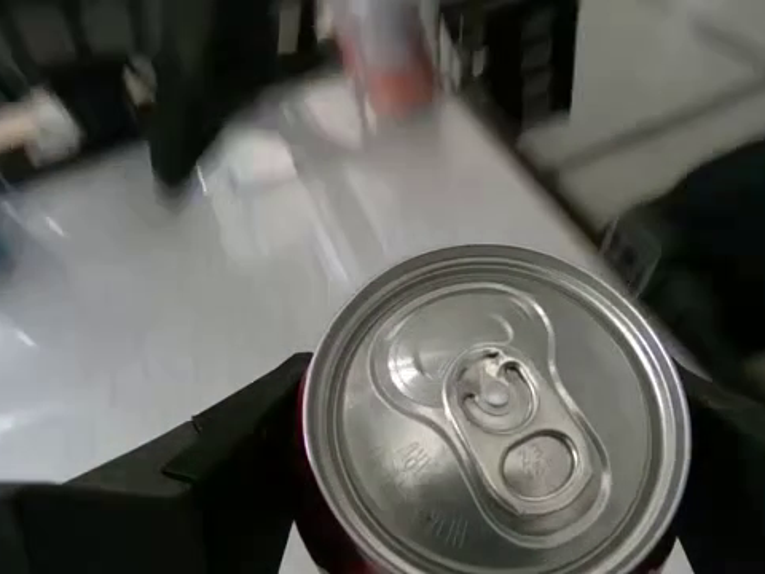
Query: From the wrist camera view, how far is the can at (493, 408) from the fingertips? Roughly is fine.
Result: Roughly 3 cm
